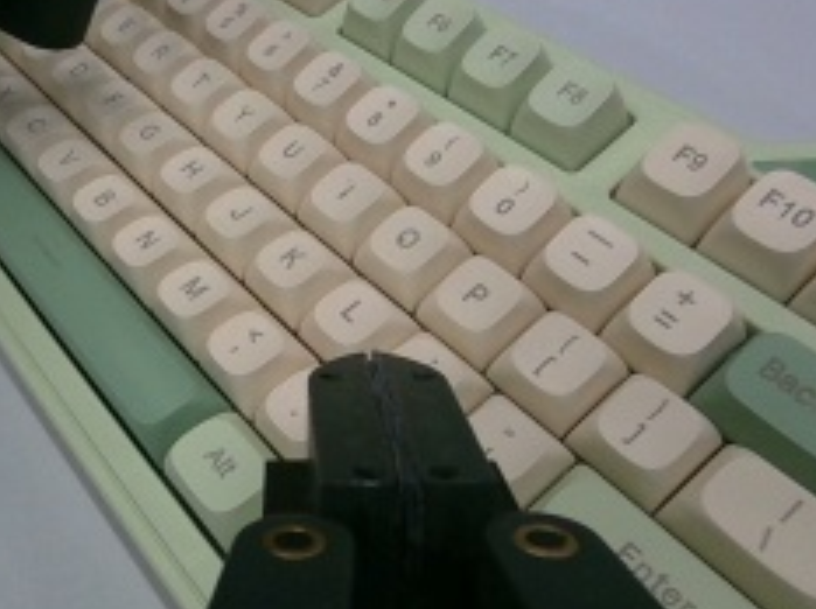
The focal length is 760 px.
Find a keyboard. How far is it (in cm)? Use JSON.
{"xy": [323, 169], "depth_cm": 16.8}
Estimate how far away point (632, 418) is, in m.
0.124
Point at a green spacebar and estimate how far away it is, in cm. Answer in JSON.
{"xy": [162, 397], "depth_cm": 14.6}
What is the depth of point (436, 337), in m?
0.142
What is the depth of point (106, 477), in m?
0.146
